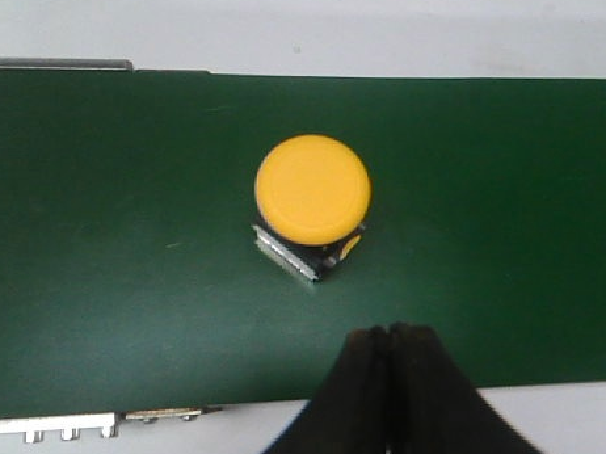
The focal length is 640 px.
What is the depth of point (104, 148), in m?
0.28
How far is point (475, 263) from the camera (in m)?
0.29
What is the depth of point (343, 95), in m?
0.30
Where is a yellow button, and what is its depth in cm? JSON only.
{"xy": [311, 184], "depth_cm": 20.5}
